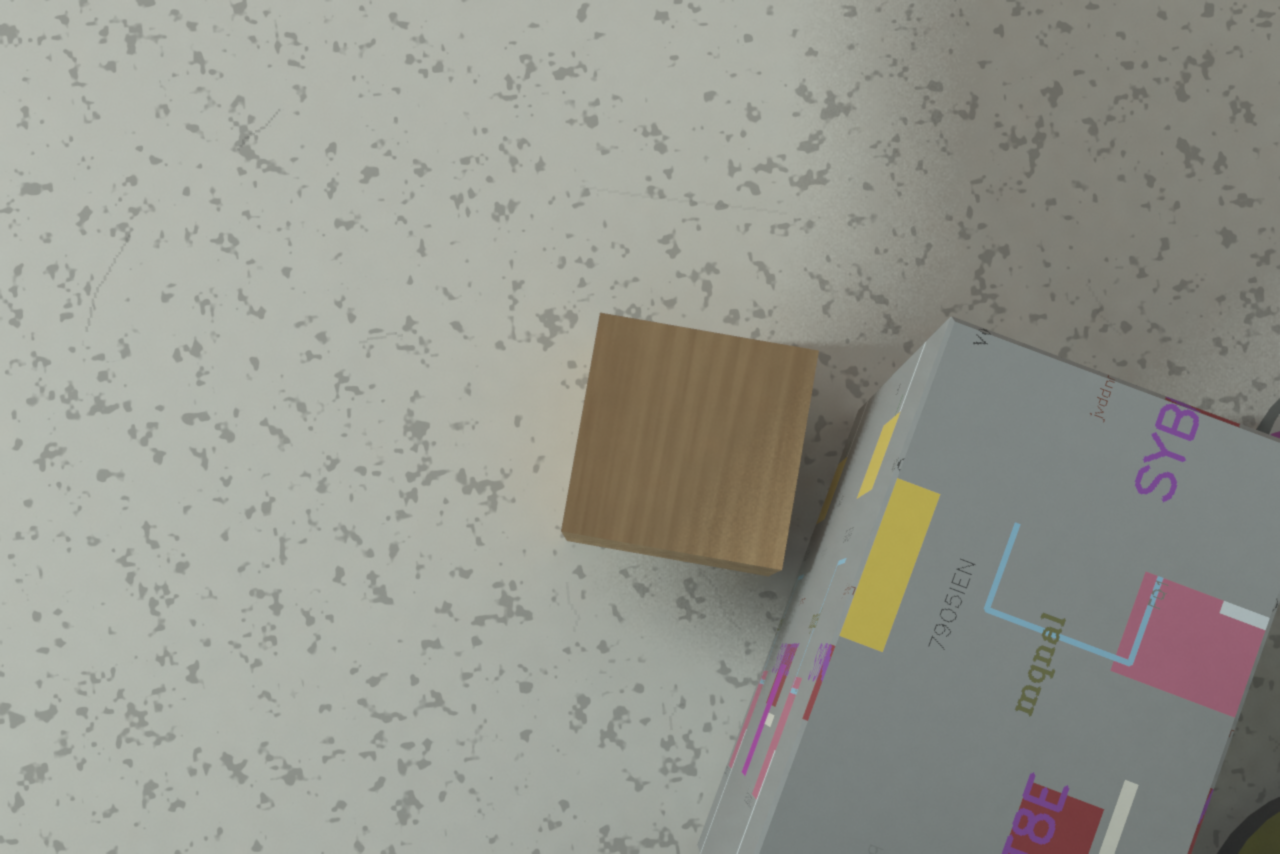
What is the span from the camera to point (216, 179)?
52.7cm

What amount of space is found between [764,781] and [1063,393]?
0.09 meters

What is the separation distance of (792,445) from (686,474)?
0.02 metres

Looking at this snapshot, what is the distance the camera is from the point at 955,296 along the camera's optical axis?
526mm

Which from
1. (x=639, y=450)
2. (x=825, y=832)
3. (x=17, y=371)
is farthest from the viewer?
(x=17, y=371)

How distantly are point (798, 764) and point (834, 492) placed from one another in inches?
5.50

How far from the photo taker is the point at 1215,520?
0.37 meters

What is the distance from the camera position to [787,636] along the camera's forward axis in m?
0.47

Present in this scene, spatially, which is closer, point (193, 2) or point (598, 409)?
point (598, 409)

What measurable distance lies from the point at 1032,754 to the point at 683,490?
12.9 cm

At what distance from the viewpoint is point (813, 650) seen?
0.40 meters

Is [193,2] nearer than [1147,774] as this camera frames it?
No

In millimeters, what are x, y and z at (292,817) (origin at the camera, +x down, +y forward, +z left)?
(87, 514, 78)

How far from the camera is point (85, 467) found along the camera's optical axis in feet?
1.71

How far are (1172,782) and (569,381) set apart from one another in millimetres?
200

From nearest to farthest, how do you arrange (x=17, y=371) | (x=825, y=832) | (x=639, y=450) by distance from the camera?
(x=825, y=832) < (x=639, y=450) < (x=17, y=371)

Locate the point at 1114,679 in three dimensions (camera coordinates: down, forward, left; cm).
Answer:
(4.0, 36.5, -7.6)

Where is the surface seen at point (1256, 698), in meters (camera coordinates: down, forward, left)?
(0.061, 0.517, -0.139)

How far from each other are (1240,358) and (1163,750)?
18.2cm

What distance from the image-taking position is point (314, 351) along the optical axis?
52.4cm

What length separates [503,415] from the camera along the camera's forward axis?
523mm

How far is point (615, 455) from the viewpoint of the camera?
1.560ft
